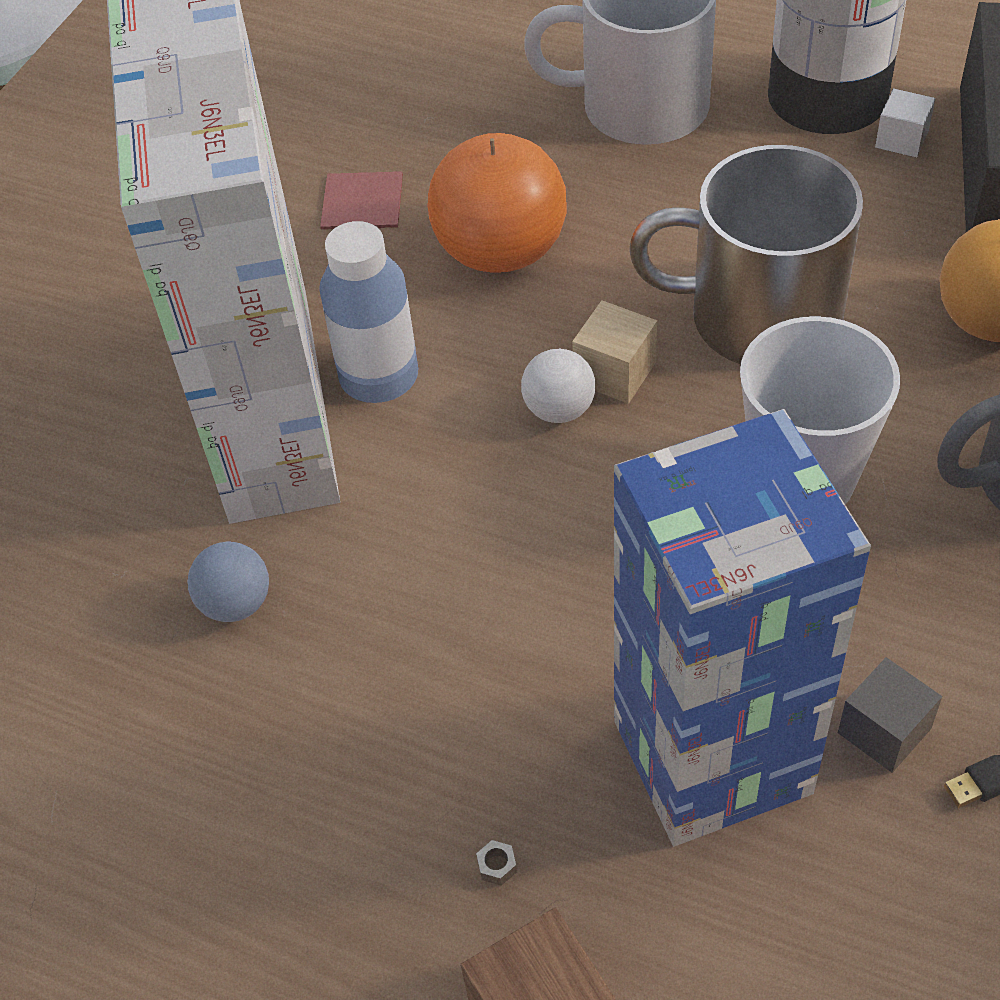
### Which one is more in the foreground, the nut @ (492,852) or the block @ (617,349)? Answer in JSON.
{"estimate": "nut"}

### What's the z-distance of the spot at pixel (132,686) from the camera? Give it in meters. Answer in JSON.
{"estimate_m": 0.762}

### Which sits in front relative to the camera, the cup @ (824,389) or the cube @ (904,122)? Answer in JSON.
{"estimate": "cup"}

